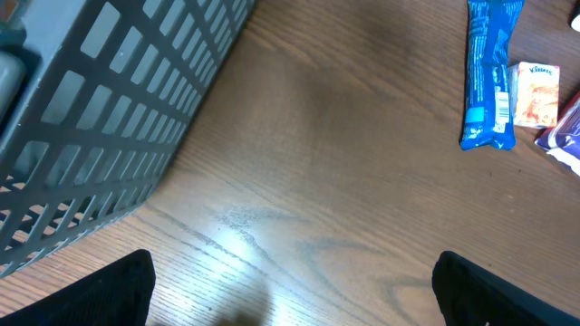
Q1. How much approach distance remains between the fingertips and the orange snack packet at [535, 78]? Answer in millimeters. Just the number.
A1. 291

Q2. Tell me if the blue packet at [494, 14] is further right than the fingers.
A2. yep

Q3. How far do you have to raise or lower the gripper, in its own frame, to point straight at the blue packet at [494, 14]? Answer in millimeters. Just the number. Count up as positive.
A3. 80

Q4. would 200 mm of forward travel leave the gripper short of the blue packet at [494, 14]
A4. yep

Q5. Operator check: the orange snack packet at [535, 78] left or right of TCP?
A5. right

